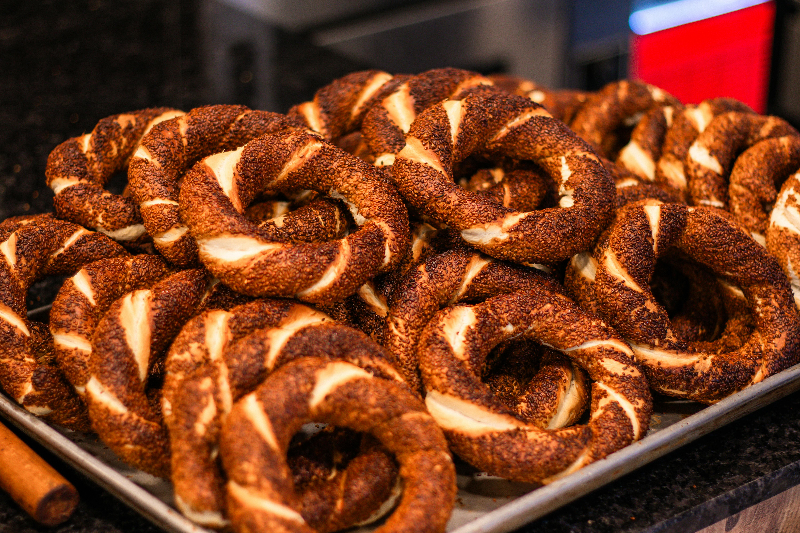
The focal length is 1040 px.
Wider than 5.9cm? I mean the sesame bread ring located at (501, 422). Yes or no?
yes
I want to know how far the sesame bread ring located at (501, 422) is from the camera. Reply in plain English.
From the viewpoint of this photo, the sesame bread ring located at (501, 422) is 57.0cm away.
